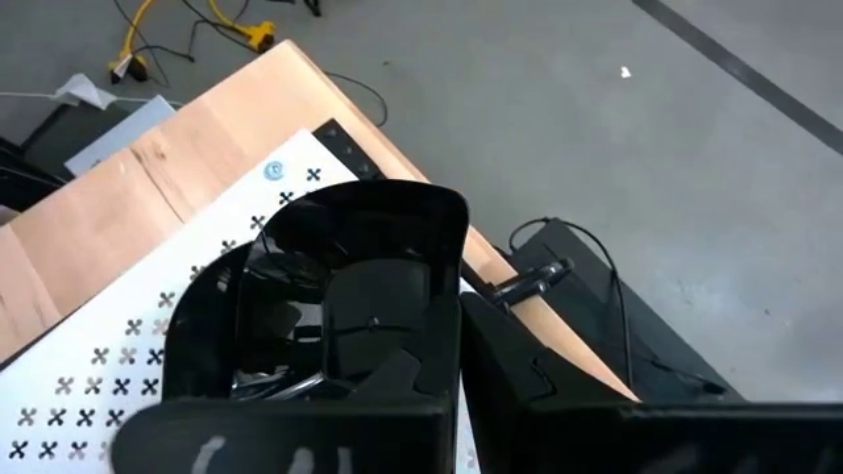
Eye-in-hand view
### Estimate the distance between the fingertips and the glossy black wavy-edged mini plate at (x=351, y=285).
0.047 m

